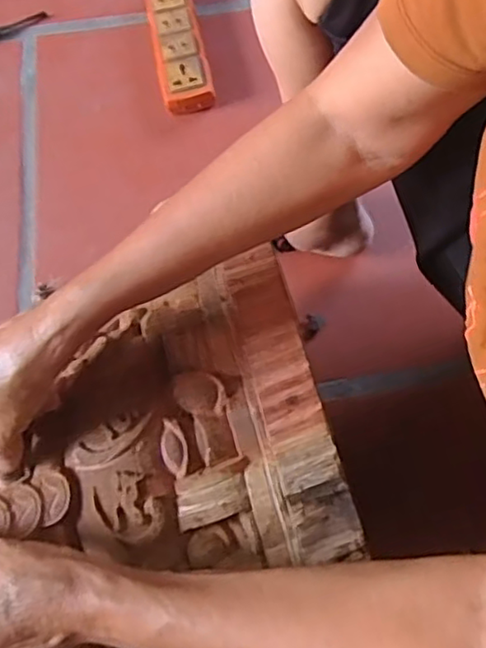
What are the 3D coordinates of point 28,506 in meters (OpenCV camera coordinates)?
(-0.142, 0.117, 0.472)

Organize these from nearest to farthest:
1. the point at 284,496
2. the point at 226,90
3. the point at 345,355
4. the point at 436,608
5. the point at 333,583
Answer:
the point at 436,608 < the point at 333,583 < the point at 284,496 < the point at 345,355 < the point at 226,90

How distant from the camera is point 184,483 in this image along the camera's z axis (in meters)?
0.460

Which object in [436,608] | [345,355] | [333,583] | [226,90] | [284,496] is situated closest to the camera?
[436,608]

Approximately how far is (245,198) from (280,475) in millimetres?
191

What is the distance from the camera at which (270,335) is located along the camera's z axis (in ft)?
1.515

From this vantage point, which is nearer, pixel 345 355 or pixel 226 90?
pixel 345 355

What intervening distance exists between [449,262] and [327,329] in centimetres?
23.7

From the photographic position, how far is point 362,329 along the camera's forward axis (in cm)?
67.6

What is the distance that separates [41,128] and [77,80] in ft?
0.256

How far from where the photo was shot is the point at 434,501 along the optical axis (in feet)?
1.949

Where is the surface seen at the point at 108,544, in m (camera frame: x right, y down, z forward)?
(-0.086, 0.140, 0.460)

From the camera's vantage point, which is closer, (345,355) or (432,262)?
(432,262)

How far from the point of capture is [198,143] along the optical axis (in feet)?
2.429

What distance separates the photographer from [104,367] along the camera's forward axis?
1.651 ft

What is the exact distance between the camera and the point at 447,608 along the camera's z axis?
0.327 metres

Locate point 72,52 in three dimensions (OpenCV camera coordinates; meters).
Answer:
(-0.224, -0.356, 0.790)

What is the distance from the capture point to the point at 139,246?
39.2 cm

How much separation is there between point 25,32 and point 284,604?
2.477 feet

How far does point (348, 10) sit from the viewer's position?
333 mm

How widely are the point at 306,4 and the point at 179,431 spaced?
0.302m

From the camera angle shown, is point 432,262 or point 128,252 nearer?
point 128,252
